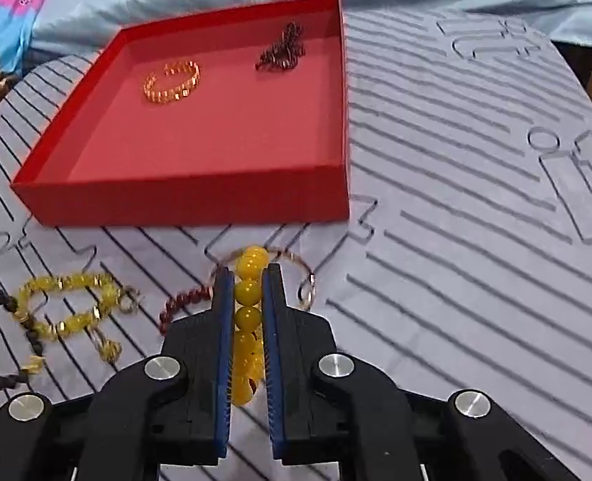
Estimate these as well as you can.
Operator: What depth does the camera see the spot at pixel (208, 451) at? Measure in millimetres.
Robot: 69 millimetres
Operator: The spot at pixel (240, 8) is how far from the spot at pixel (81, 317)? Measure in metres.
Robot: 0.323 metres
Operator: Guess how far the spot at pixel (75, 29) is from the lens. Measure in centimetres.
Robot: 52.7 centimetres
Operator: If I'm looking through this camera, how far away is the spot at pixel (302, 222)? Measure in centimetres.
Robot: 27.5 centimetres
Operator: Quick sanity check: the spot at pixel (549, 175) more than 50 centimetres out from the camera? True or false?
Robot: False
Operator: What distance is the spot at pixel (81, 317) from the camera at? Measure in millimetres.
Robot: 255 millimetres
